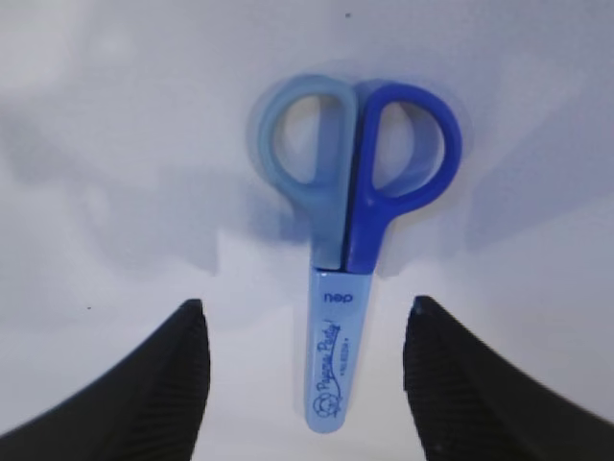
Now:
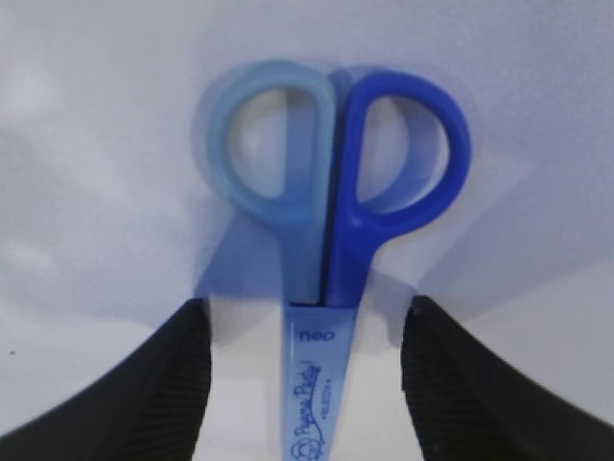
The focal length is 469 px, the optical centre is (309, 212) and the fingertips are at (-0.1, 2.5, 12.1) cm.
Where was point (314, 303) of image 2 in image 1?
[336, 268]
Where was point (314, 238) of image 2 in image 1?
[338, 215]
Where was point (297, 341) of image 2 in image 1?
[322, 300]
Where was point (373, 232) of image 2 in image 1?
[384, 211]
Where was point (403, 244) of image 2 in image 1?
[410, 226]
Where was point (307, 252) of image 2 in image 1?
[332, 226]
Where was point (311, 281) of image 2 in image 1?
[334, 250]
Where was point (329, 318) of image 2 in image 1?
[348, 283]
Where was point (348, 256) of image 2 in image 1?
[365, 231]
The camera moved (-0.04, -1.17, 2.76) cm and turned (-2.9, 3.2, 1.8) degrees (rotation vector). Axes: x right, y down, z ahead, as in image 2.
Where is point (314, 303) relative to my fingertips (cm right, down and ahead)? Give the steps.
Same point in image 1: (336, 268)
Lens distortion: small
Corrected for the turn = (336, 268) rotated by (2.9, -3.2, -1.8) degrees = (311, 244)
Disparity in y = 244 - 303 = -59 px
Pixels from centre = 244 - 212 = 32 px
Depth = (focal length × move down - pixels from centre × move ahead) / disparity = (469 × (-1.17) - 32 × 2.76) / (-59) = (-548.73 - 88.32) / (-59) = -637.05 / (-59) = 10.8 cm
Right of the camera = (x - centre x) × depth / focal length = (314 - 309) × 10.8 / 469 = 0.1 cm
Down from the camera = (y - centre y) × depth / focal length = (303 - 212) × 10.8 / 469 = 2.1 cm
Offset = (right, down, depth) - fingertips = (0.1, 2.1, 10.8) - (-0.1, 2.5, 12.1) = (0.2, -0.4, -1.3) cm
Is that point where the fingertips would close? yes
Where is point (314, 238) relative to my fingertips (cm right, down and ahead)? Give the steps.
Same point in image 1: (338, 215)
Lens distortion: small
Corrected for the turn = (338, 215) rotated by (2.9, -3.2, -1.8) degrees = (311, 191)
Disparity in y = 191 - 238 = -47 px
Pixels from centre = 191 - 212 = -21 px
Depth = (focal length × move down - pixels from centre × move ahead) / disparity = (469 × (-1.17) - (-21) × 2.76) / (-47) = (-548.73 - (-57.96)) / (-47) = -490.77 / (-47) = 10.4 cm
Right of the camera = (x - centre x) × depth / focal length = (314 - 309) × 10.4 / 469 = 0.1 cm
Down from the camera = (y - centre y) × depth / focal length = (238 - 212) × 10.4 / 469 = 0.6 cm
Offset = (right, down, depth) - fingertips = (0.1, 0.6, 10.4) - (-0.1, 2.5, 12.1) = (0.2, -1.9, -1.7) cm
Is that point where the fingertips would close? no
